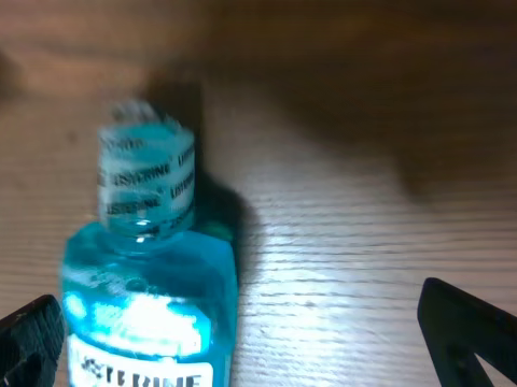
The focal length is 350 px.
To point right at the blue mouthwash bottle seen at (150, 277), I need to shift 2.5 centimetres to the left and 0.2 centimetres up.
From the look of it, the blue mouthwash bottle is 10.8 centimetres from the camera.
